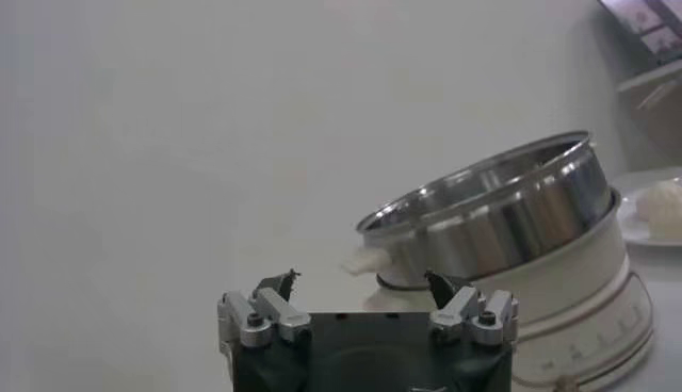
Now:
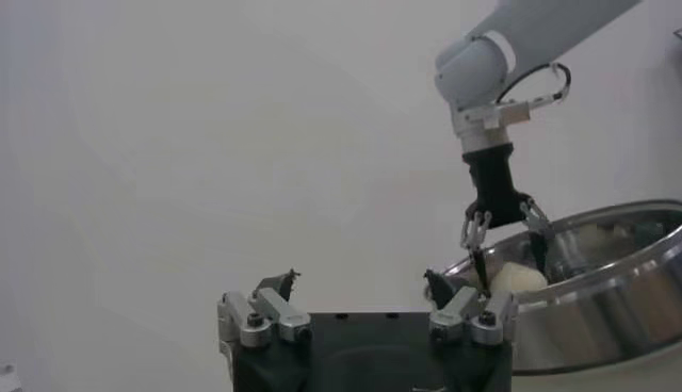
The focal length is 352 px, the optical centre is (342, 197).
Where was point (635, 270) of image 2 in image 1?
[537, 184]
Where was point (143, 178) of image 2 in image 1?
[52, 119]
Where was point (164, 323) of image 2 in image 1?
[89, 276]
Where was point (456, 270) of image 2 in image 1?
[390, 208]
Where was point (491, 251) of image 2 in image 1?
[424, 192]
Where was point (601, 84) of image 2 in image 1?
[528, 41]
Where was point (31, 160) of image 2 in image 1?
out of view
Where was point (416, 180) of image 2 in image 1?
[354, 128]
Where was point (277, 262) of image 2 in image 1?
[213, 210]
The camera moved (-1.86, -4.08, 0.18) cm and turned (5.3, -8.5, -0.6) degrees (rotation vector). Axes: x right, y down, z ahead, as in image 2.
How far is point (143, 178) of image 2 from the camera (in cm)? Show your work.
In image 1: (52, 119)
Lens distortion: small
With the camera's turn undone = (52, 119) rotated by (-5.3, 8.5, 0.6) degrees = (135, 156)
Parallax in y = 156 - 178 = -22 px
Pixels from centre = 156 - 197 = -41 px
Depth = (focal length * move down - pixels from centre * move ahead) / parallax = (352 * (-4.08) - (-41) * 0.18) / (-22) = (-1436.16 - (-7.38)) / (-22) = -1428.78 / (-22) = 64.9 cm
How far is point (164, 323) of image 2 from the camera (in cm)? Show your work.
In image 1: (89, 276)
Lens distortion: small
With the camera's turn undone = (89, 276) rotated by (-5.3, 8.5, 0.6) degrees = (155, 300)
Parallax in y = 300 - 323 = -23 px
Pixels from centre = 300 - 197 = 103 px
Depth = (focal length * move down - pixels from centre * move ahead) / parallax = (352 * (-4.08) - 103 * 0.18) / (-23) = (-1436.16 - 18.54) / (-23) = -1454.7 / (-23) = 63.2 cm
